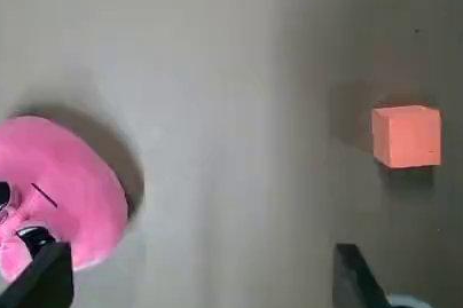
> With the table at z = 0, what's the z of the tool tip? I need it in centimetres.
41.1
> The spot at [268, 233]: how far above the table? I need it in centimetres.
0.0
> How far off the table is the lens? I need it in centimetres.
55.9
